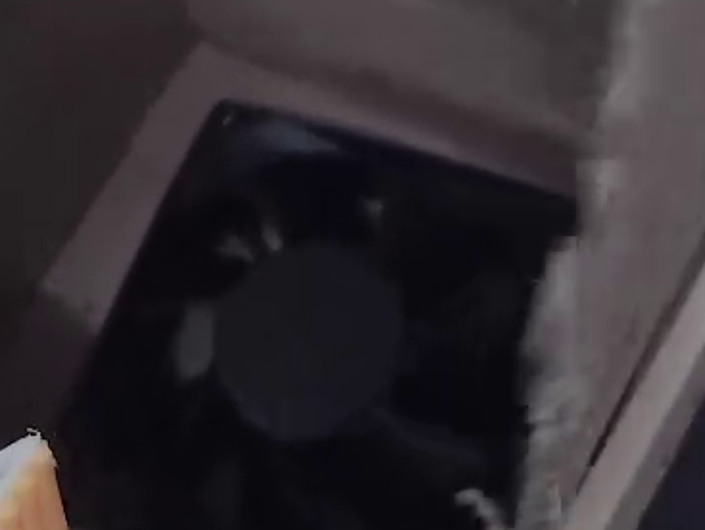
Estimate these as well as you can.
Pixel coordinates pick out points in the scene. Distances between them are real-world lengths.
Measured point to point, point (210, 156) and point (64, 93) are 5 cm apart.
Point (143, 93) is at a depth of 29 cm.
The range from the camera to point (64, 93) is 26 cm.
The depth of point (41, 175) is 27 cm.
